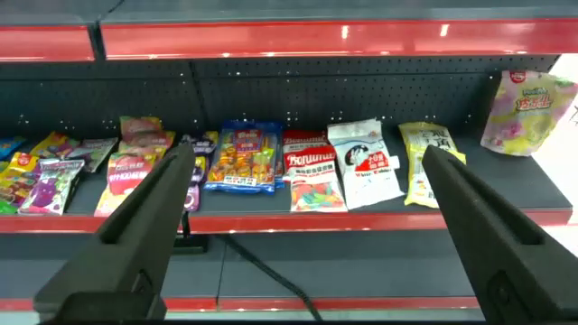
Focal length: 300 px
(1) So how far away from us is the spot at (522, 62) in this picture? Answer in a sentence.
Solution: The estimated depth of the spot at (522, 62) from the camera is 27.9 inches.
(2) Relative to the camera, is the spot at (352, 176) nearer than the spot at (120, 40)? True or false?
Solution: False.
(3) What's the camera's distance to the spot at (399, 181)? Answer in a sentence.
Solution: In camera coordinates, the spot at (399, 181) has a depth of 27.6 inches.
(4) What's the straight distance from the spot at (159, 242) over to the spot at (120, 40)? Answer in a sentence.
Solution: The direct distance between the spot at (159, 242) and the spot at (120, 40) works out to 14.3 inches.
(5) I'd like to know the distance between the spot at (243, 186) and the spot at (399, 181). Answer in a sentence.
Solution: The spot at (243, 186) and the spot at (399, 181) sit about 14.4 inches from each other.
